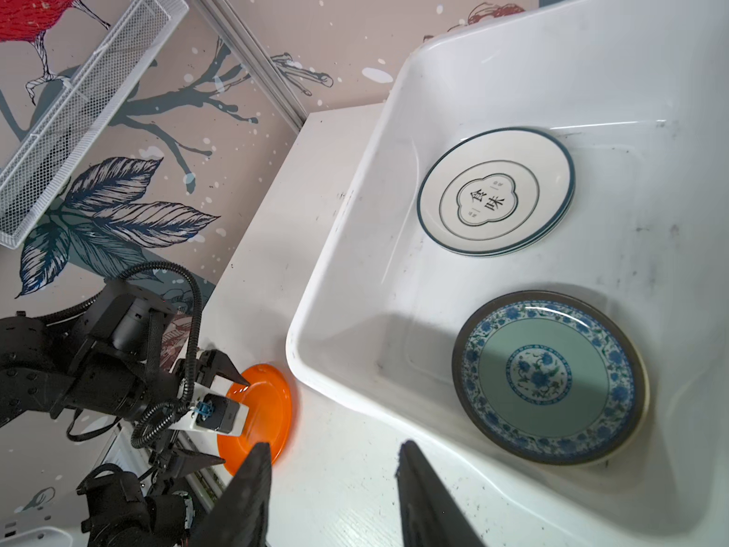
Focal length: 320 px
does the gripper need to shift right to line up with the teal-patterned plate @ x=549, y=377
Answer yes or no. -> Yes
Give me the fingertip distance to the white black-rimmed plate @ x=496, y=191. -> 40.9cm
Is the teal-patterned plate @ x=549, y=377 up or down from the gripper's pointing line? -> Down
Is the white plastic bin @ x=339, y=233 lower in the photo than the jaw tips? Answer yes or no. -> No
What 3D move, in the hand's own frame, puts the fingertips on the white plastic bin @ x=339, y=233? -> Right: 0.9cm, then down: 3.2cm, then forward: 27.3cm
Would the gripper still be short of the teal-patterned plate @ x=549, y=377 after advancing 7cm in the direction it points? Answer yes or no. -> Yes
